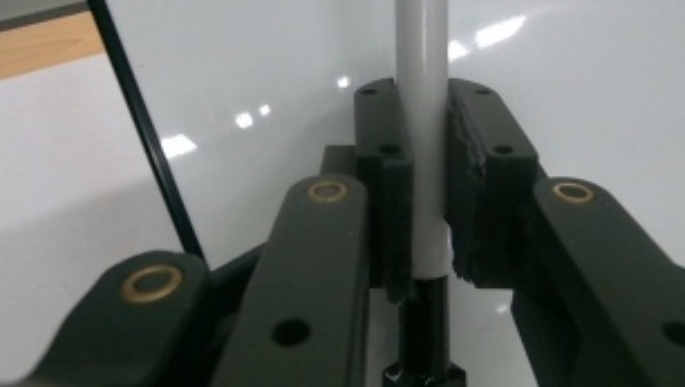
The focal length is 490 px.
distance from camera to the slim white marker pen at (421, 68) in m? Answer in a sentence. It's 0.100 m away.
Which is nearer to the camera, would you say: the spot at pixel (43, 83) or the spot at pixel (45, 341)? Answer in a sentence. That would be the spot at pixel (45, 341).
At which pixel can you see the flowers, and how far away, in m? I don't see the flowers anywhere in the frame.
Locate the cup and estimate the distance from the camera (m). I can't tell, because I don't see any cup.
